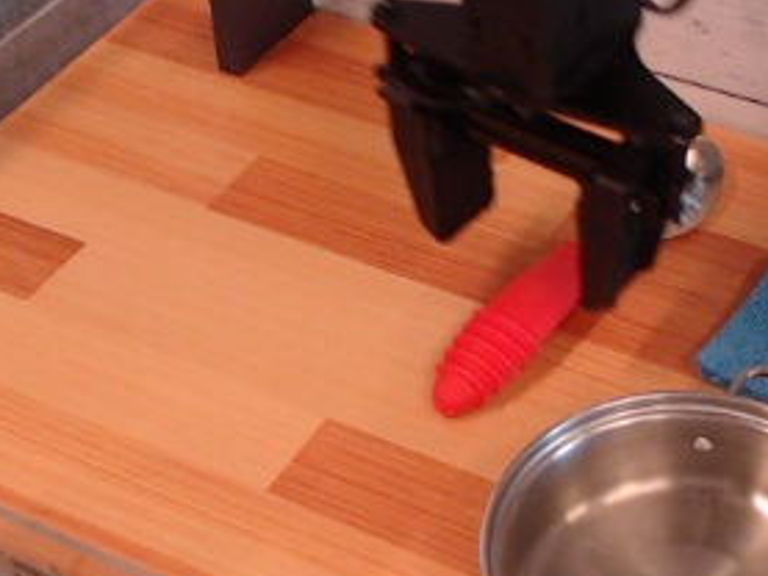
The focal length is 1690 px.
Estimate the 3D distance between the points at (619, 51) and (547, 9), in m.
0.038
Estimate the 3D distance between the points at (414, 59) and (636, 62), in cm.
6.4
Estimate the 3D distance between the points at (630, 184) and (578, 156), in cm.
2.3
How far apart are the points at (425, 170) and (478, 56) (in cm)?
4.8
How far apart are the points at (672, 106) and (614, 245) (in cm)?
4.0
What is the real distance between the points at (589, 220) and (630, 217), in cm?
1.3
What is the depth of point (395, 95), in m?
0.458
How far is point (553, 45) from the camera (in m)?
0.418
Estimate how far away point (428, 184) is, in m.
0.474
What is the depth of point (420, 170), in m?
0.472
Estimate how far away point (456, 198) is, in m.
0.489
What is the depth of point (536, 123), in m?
0.451
